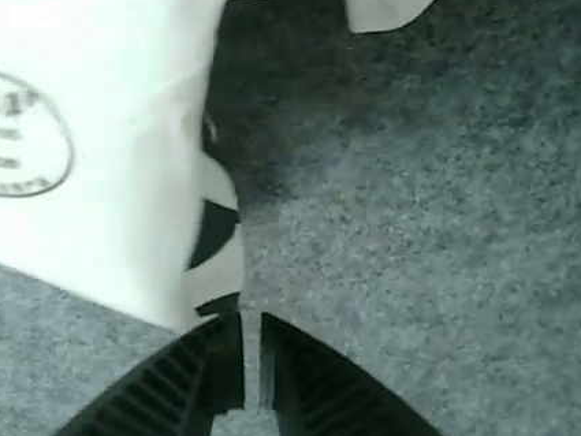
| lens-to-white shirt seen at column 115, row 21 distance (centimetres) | 9.5 |
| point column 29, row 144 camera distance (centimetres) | 10.1 |
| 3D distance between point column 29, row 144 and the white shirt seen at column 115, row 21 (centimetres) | 2.5 |
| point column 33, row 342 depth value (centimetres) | 20.0 |
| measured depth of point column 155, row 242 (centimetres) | 10.7 |
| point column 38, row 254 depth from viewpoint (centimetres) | 11.3 |
